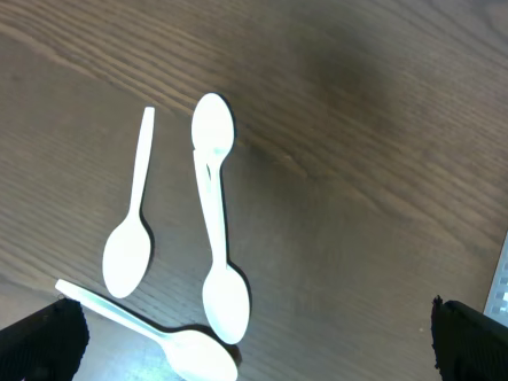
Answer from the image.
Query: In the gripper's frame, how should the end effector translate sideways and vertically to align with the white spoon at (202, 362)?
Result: 4.3 centimeters left, then 19.2 centimeters down
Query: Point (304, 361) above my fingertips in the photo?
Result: No
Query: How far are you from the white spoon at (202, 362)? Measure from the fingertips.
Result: Approximately 24.3 centimeters
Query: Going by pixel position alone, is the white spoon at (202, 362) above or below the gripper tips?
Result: Below
